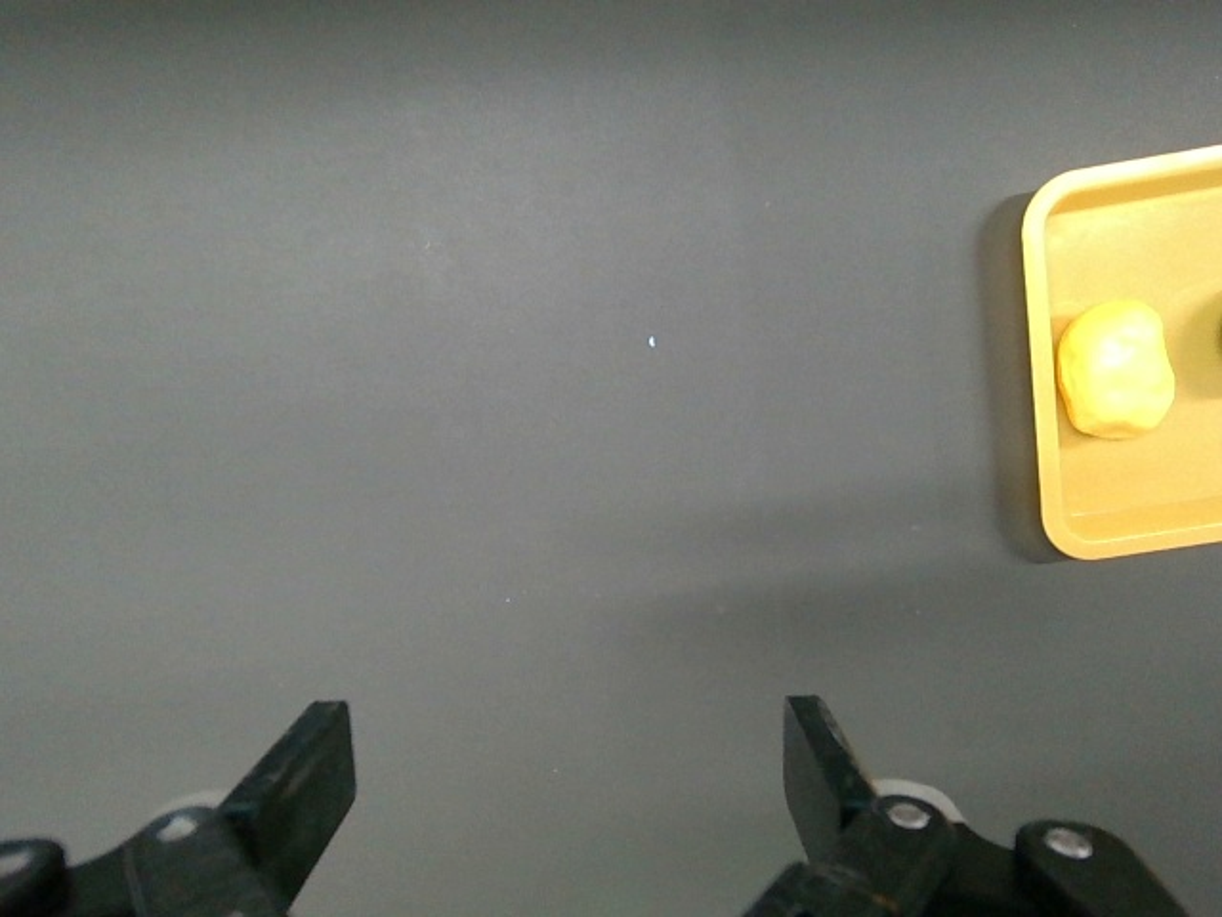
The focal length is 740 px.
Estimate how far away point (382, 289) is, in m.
0.52
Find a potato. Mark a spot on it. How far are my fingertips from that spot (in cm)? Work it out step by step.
Where the fingertips would meet: pixel (570, 746), depth ≈ 16.4 cm
Potato: pixel (1117, 369), depth ≈ 46.6 cm
Forward = object depth - fingertip depth = 46.6 - 16.4 = 30.2 cm
Right of the fingertips ≈ 32.9 cm
Down from the fingertips ≈ -12.4 cm
Total distance = √(forward² + right² + down²) = √(30.2² + 32.9² + (-12.4)²) = 46.3 cm
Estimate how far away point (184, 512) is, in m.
0.55
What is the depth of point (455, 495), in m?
0.54
